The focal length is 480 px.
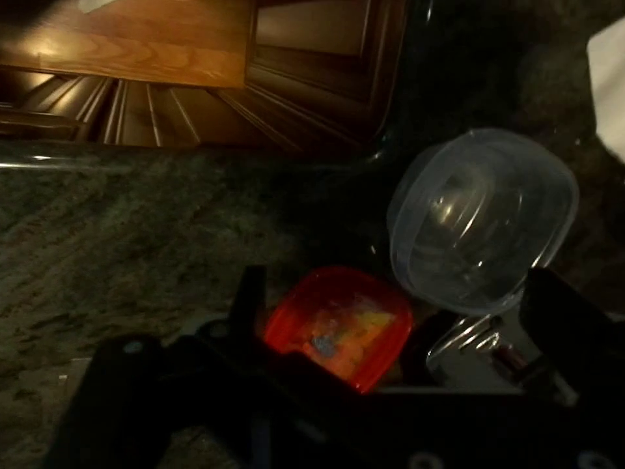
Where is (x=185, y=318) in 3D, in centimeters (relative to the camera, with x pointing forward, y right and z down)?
(44.6, -11.9, 7.9)

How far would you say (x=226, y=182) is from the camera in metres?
0.409

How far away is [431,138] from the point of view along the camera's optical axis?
460 millimetres

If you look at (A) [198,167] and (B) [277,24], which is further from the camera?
(B) [277,24]

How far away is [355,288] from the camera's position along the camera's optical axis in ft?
1.588

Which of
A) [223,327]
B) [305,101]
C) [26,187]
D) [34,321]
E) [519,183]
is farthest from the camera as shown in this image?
[305,101]

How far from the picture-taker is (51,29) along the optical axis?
112.5 cm

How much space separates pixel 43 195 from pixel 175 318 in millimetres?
155

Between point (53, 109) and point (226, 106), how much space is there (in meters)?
0.319

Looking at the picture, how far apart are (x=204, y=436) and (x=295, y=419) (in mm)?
476

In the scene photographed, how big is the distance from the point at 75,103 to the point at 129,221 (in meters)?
0.409

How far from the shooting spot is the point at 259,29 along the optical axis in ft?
3.498

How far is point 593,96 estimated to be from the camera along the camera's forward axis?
1.634 ft

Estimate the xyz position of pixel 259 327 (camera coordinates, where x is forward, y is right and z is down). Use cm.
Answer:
(13.5, -1.5, 2.6)

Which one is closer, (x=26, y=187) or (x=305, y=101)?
(x=26, y=187)

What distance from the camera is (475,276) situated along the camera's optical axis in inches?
19.13

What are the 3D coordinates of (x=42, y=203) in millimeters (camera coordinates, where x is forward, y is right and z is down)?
(365, -209, -24)

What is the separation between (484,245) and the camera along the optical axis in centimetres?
49.8

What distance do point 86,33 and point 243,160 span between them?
98.2 cm

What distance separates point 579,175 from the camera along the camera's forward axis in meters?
0.533

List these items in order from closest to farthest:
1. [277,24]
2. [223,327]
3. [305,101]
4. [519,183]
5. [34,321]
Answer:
1. [223,327]
2. [34,321]
3. [519,183]
4. [305,101]
5. [277,24]

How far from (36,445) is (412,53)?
0.500 metres

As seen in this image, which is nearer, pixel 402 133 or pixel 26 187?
pixel 26 187
